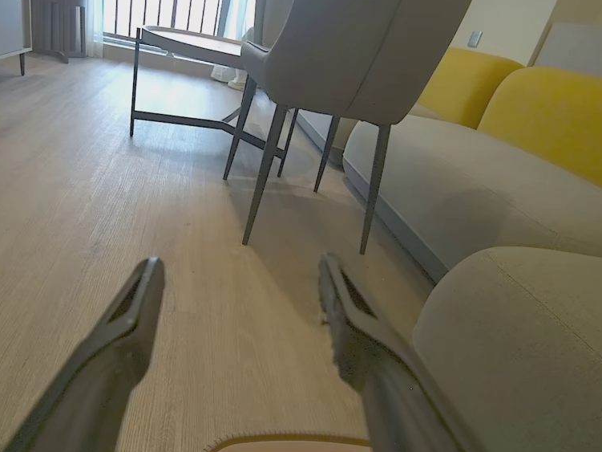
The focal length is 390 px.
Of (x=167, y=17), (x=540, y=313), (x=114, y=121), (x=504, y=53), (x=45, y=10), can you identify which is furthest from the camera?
(x=167, y=17)

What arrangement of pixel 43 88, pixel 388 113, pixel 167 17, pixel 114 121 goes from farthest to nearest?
pixel 167 17
pixel 43 88
pixel 114 121
pixel 388 113

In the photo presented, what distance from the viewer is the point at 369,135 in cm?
169.9

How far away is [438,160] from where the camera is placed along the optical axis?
1252mm

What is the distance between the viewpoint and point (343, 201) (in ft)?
5.393

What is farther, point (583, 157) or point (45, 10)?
point (45, 10)

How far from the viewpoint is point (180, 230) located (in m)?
1.144

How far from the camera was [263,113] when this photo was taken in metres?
2.470

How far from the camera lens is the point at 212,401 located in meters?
0.678

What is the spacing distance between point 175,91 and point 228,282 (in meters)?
2.234

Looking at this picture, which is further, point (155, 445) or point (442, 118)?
point (442, 118)

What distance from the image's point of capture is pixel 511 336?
1.917 feet

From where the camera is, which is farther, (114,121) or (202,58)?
(114,121)

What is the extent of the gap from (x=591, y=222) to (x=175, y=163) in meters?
1.359

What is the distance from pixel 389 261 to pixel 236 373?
712 millimetres

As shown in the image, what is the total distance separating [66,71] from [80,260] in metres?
2.390

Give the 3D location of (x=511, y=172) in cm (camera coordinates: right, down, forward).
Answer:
(58.0, -15.1, 115.9)

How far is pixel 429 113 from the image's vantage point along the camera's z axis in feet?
6.802

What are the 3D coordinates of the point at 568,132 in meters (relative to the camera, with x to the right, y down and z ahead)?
(1.000, -0.352, 1.571)

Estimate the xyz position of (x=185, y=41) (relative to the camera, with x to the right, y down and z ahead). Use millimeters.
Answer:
(-434, -698, 1416)

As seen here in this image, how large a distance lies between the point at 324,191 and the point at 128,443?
128.5cm

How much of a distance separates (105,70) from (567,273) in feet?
10.885

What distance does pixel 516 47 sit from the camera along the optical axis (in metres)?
2.326
